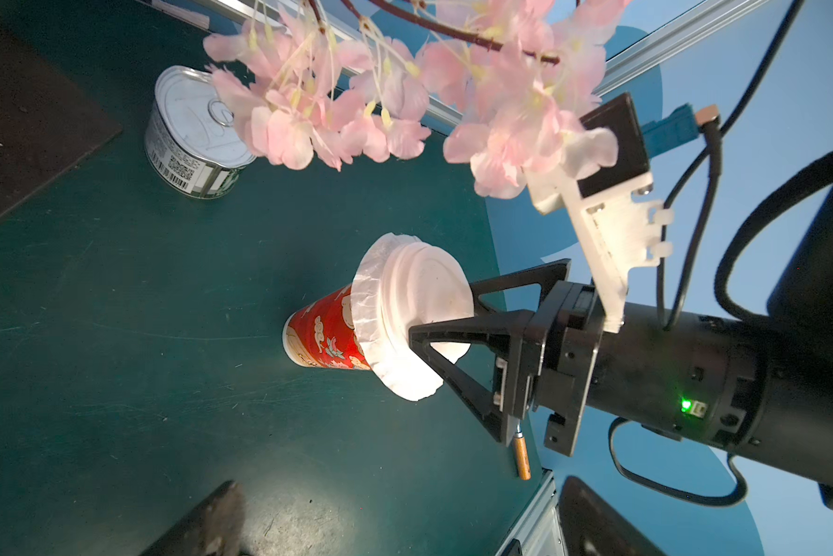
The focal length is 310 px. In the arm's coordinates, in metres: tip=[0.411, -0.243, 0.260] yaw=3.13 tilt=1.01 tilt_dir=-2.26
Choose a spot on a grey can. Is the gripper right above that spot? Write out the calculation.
Grey can: pixel (196, 151)
Where the gripper would land: (194, 424)
Error right in the picture ≈ -0.040 m
Error up in the picture ≈ 0.190 m
Picture right, in the arm's axes = (cos(yaw), sin(yaw)) = (cos(3.13), sin(3.13)) = (-1.000, 0.012)
Picture up, in the arm's axes = (-sin(yaw), cos(yaw)) = (-0.012, -1.000)
Move = error right × picture right + error up × picture up = -0.040 × (-1.000, 0.012) + 0.190 × (-0.012, -1.000) = (0.038, -0.190) m
Goal = tip + move = (0.411, -0.243) + (0.038, -0.190) = (0.449, -0.433) m
Length of the move = √(0.038² + (-0.190)²) = 0.194 m
Lined up (within 0.02 m)? 0.194 ≥ 0.02, so no
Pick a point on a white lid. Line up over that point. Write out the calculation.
White lid: pixel (196, 116)
Where the gripper would land: (194, 424)
Error right in the picture ≈ -0.044 m
Error up in the picture ≈ 0.217 m
Picture right, in the arm's axes = (cos(yaw), sin(yaw)) = (cos(3.13), sin(3.13)) = (-1.000, 0.012)
Picture up, in the arm's axes = (-sin(yaw), cos(yaw)) = (-0.012, -1.000)
Move = error right × picture right + error up × picture up = -0.044 × (-1.000, 0.012) + 0.217 × (-0.012, -1.000) = (0.041, -0.218) m
Goal = tip + move = (0.411, -0.243) + (0.041, -0.218) = (0.452, -0.461) m
Length of the move = √(0.041² + (-0.218)²) = 0.222 m
Lined up before the move (within 0.02 m)? 0.222 ≥ 0.02, so no
